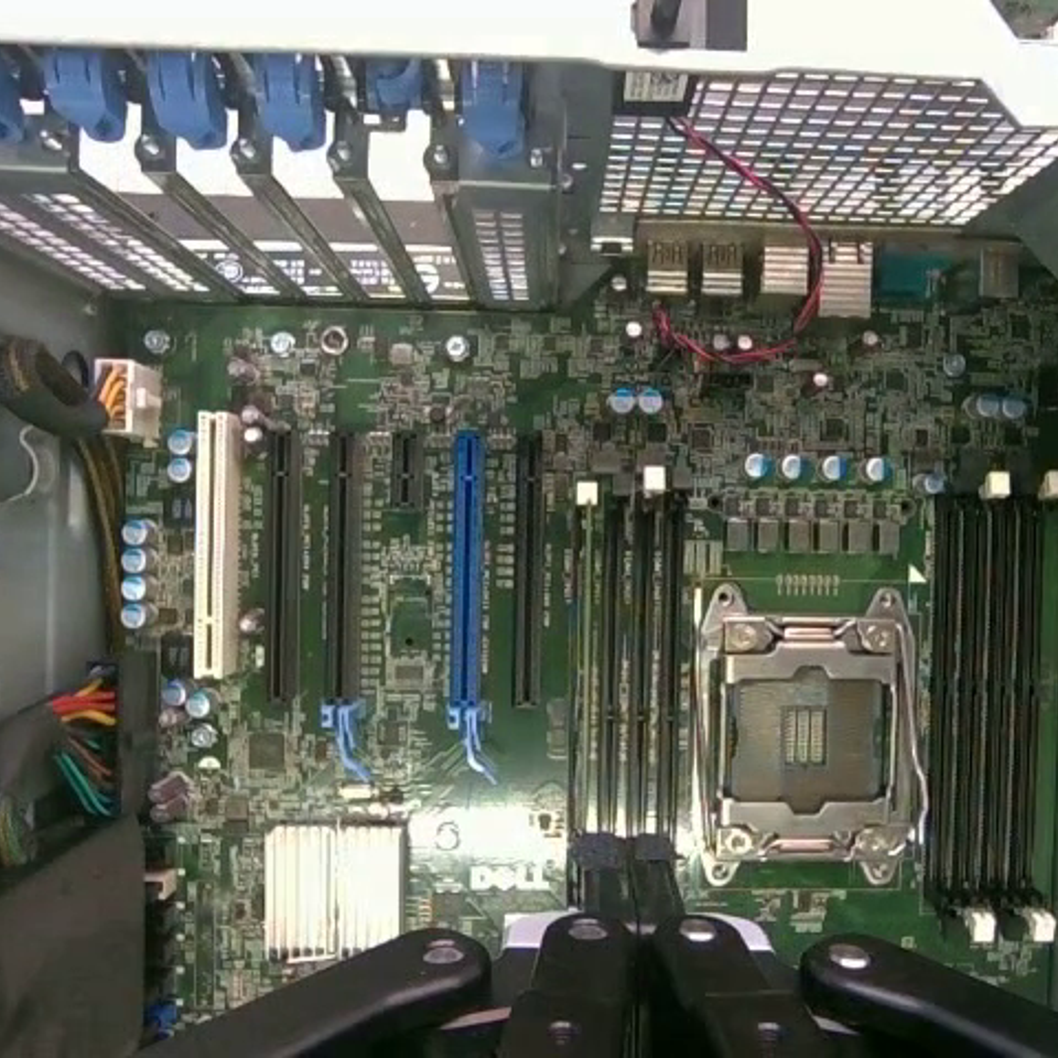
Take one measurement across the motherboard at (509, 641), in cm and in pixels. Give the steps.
True size ≈ 31.2 cm
Opposite edges: (156, 650), (1057, 629)
Apparent size = √((1057 - 156)² + (650 - 629)²) = 901 px
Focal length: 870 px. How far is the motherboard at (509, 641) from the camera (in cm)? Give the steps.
Distance = focal length × true size / apparent size = 870 × 31.2 / 901 = 30.1 cm
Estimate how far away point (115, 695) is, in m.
0.271
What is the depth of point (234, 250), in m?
0.240
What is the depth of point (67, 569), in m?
0.273
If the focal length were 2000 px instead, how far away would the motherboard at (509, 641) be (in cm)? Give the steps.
Distance = focal length × true size / apparent size = 2000 × 31.2 / 901 = 69.3 cm
